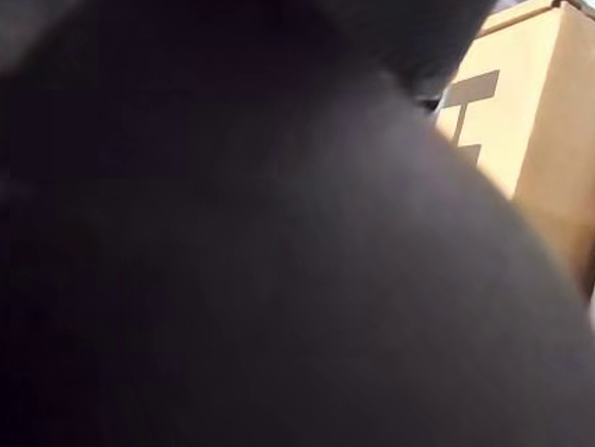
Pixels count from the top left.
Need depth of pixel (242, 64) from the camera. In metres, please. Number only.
0.063
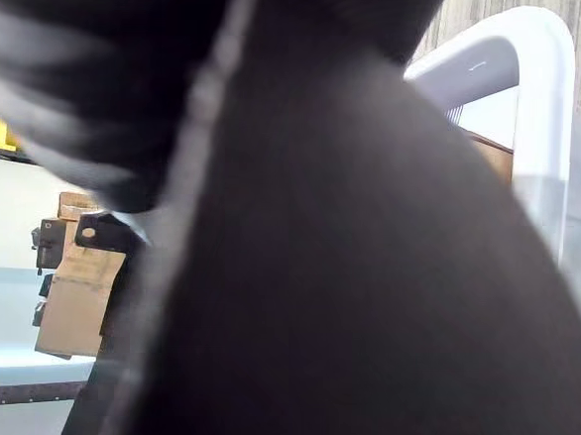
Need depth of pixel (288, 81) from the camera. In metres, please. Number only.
0.056
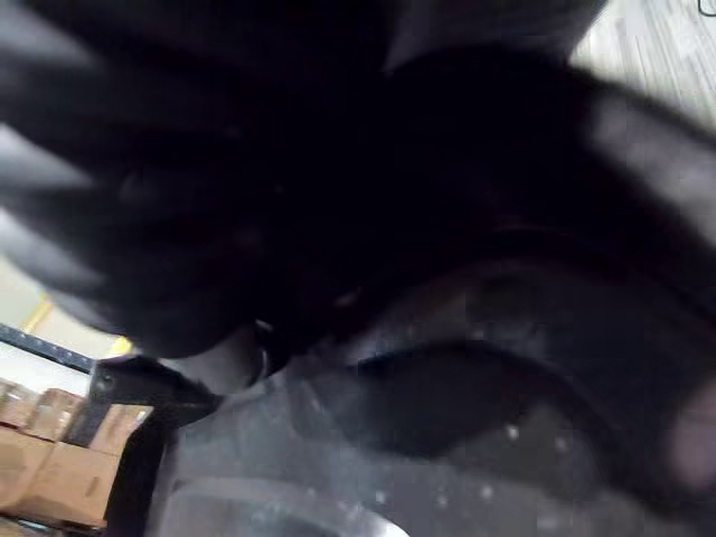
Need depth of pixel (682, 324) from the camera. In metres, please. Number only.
0.075
